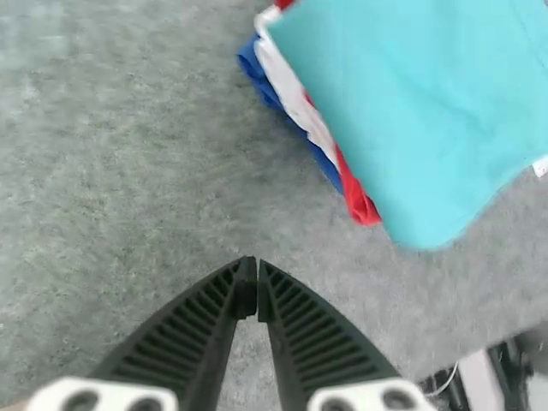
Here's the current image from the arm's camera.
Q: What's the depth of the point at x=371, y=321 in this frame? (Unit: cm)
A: about 27.4 cm
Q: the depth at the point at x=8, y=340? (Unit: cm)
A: about 21.1 cm
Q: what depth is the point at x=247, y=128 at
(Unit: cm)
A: about 24.5 cm
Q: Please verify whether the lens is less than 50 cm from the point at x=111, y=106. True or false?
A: true
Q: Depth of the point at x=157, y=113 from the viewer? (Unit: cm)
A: about 23.3 cm
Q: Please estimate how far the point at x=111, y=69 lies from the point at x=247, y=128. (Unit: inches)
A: about 3.4 in
